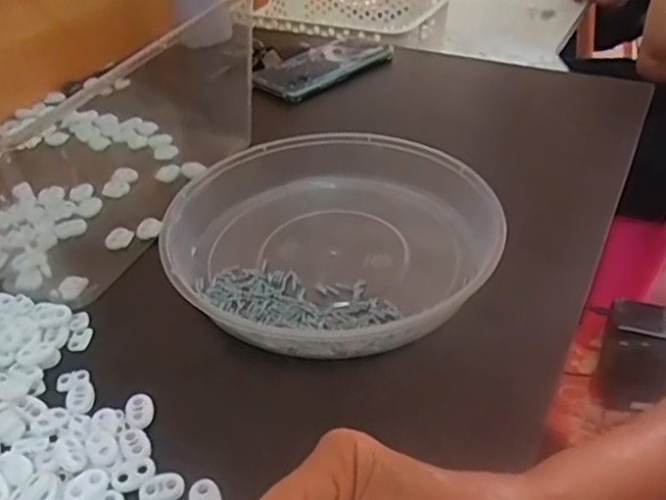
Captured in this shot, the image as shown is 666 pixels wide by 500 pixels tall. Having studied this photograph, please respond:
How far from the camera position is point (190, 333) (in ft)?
1.366

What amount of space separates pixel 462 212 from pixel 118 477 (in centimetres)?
30.5

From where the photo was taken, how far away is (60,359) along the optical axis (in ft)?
1.330

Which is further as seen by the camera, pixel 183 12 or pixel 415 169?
pixel 183 12

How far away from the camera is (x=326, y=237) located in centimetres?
48.7

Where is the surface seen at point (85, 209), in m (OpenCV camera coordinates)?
(-0.207, -0.034, 0.534)

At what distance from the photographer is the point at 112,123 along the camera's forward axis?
0.654m

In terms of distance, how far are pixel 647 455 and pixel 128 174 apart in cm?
46.2

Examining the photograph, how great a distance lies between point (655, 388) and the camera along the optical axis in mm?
711

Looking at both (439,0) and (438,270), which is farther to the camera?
(439,0)

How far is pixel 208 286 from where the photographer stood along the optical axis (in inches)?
17.61

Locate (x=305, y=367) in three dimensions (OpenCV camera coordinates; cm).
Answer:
(-1.7, 7.3, 39.5)

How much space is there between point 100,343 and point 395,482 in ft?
0.859

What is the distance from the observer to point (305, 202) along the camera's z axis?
54.0cm

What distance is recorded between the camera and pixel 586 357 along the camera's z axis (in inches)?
30.88

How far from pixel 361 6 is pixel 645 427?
92.8 cm

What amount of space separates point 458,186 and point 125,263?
263 mm

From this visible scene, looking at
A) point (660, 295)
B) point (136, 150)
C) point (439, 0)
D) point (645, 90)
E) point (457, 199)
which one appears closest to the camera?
point (457, 199)

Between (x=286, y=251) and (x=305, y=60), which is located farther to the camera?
(x=305, y=60)

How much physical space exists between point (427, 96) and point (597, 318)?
0.356m

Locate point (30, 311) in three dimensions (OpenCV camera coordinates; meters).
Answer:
(-0.202, 0.041, 0.426)

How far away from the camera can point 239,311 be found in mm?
425

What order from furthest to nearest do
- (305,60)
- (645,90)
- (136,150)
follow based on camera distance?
1. (305,60)
2. (645,90)
3. (136,150)
